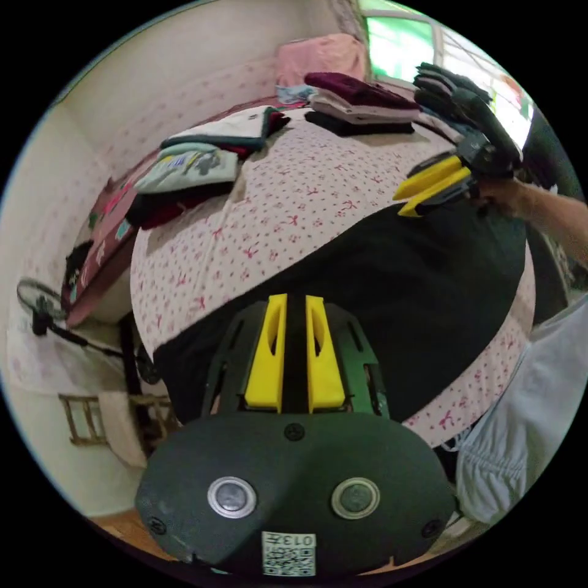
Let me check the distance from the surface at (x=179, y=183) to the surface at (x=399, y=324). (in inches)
21.5 inches.
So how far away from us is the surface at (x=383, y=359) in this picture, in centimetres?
21.7 centimetres.
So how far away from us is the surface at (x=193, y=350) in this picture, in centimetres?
22.1 centimetres.
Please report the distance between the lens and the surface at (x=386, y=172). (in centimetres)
35.6 centimetres.
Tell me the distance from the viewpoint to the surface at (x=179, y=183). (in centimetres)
30.6 centimetres.
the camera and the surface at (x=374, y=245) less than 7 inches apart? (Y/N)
N.
